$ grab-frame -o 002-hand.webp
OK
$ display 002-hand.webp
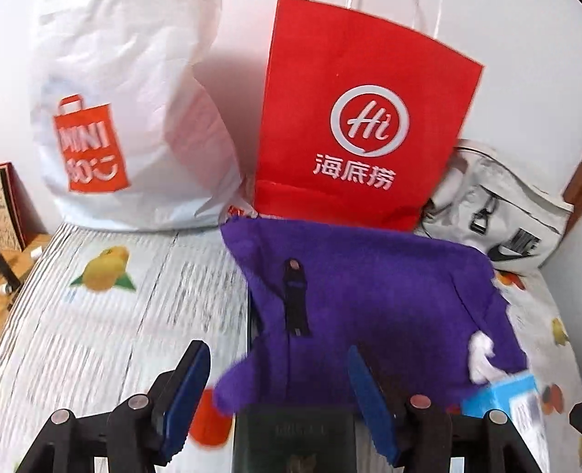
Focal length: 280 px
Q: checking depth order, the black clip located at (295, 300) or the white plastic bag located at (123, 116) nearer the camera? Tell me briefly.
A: The white plastic bag, it seems.
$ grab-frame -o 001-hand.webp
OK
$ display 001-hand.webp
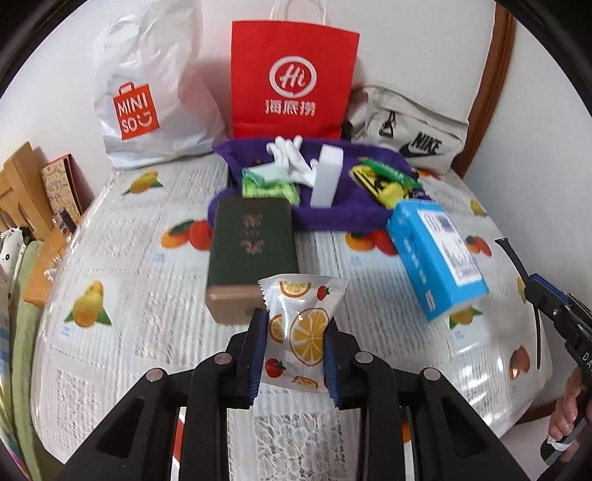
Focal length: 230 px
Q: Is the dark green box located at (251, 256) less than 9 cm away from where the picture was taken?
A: no
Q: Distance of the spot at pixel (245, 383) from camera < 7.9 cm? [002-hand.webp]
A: no
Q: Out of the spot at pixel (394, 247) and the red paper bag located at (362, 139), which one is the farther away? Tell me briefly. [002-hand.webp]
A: the spot at pixel (394, 247)
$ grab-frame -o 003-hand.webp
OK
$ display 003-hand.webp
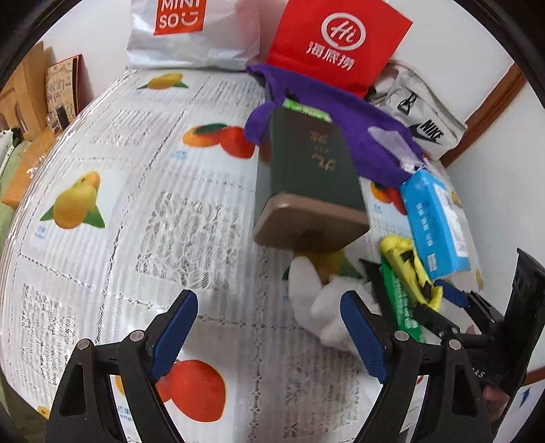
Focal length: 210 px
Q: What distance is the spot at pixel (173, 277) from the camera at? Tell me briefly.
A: Estimated at 14.1 cm.
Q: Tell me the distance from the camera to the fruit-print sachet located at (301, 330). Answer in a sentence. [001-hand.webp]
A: I'd estimate 10.6 cm.
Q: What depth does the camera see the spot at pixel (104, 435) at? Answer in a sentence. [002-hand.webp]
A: I'd estimate 5.2 cm.
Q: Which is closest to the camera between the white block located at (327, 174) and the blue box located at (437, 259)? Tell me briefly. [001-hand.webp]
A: The blue box.
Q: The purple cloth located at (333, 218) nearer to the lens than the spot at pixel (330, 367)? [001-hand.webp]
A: no
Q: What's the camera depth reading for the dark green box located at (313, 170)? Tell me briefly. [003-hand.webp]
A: Somewhere near 14.4 cm.
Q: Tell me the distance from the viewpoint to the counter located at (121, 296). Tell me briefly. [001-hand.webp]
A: Roughly 20.3 cm from the viewpoint.
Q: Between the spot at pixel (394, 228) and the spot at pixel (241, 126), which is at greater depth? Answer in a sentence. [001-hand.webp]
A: The spot at pixel (241, 126) is more distant.
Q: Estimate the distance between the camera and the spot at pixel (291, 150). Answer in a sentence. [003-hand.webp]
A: That's 14.7 cm.
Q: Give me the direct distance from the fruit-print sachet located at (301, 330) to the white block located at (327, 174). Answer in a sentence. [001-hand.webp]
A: I get 22.1 cm.
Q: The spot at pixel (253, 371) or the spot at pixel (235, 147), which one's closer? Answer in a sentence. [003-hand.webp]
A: The spot at pixel (253, 371) is closest.
